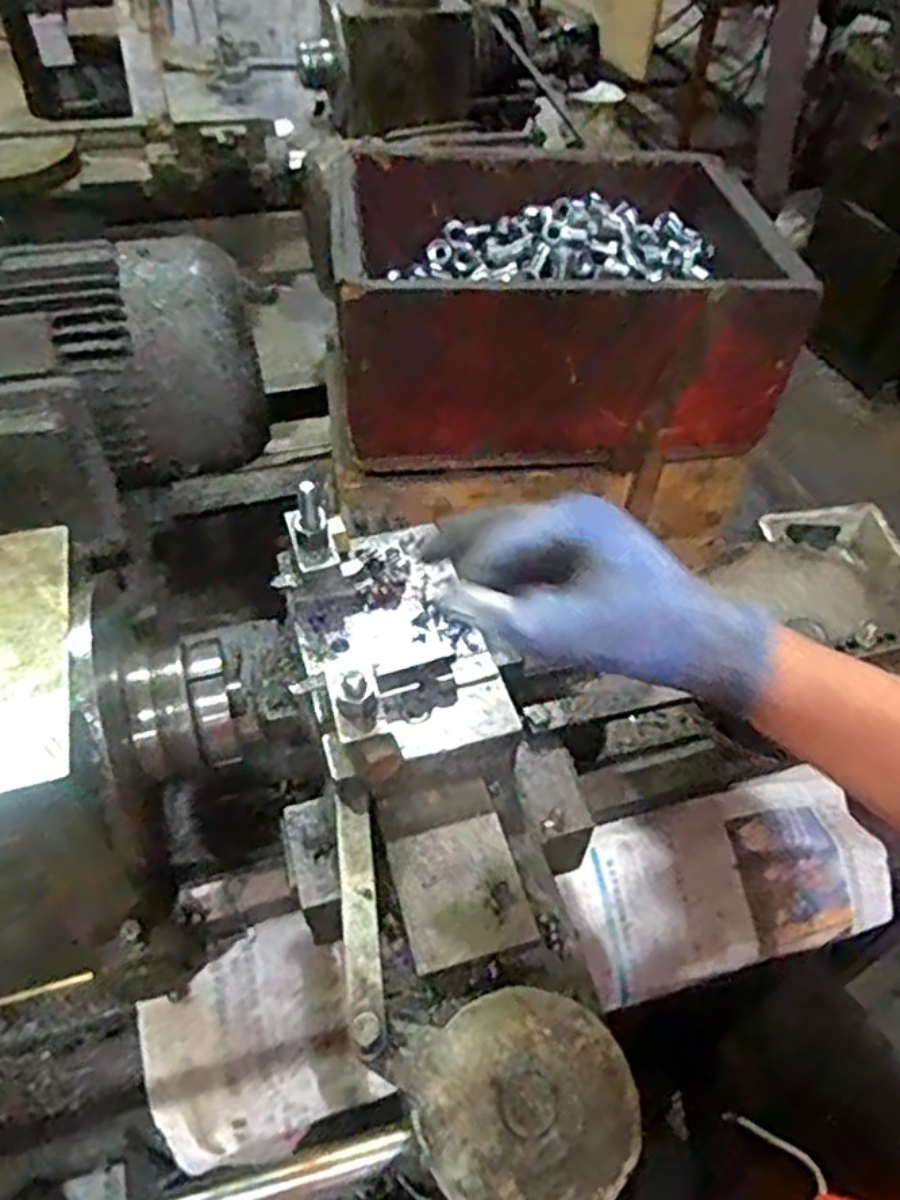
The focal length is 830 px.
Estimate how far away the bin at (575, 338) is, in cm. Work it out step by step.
Endpoints: (334, 307), (819, 307)
Real size ≈ 40.7 cm
Size in the image = 819 − 334 = 485 px
Distance = focal length × real size ÷ size in the image = 830 × 40.7 ÷ 485 = 69.7 cm
